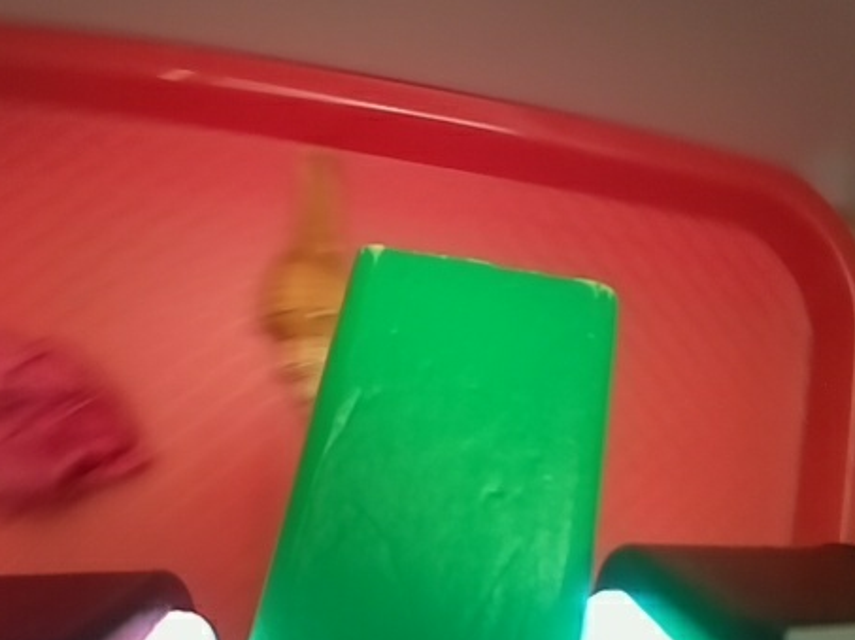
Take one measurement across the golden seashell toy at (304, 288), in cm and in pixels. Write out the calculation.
Physical span: about 6.9 cm
Edge pixels: (280, 373), (339, 166)
Apparent span = sqrt((339 - 280)^2 + (373 - 166)^2) = 215 px
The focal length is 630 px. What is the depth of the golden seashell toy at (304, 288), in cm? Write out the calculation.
Depth = focal length * physical span / apparent span = 630 * 6.9 / 215 = 20.2 cm
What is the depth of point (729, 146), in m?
0.200
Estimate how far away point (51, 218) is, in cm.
18.6
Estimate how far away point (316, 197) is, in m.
0.198
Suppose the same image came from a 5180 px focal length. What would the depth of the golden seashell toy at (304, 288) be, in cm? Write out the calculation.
Depth = focal length * physical span / apparent span = 5180 * 6.9 / 215 = 166.2 cm
